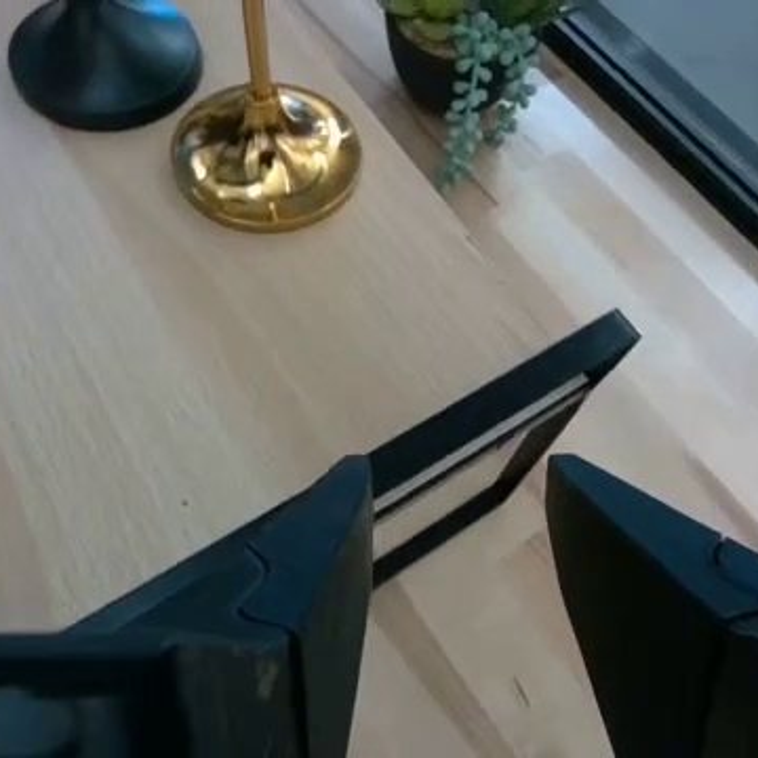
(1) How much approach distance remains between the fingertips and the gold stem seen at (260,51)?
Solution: approximately 132 mm
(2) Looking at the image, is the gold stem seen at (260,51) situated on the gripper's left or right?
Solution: left
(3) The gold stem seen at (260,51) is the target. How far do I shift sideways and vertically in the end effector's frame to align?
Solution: left by 56 mm, up by 74 mm
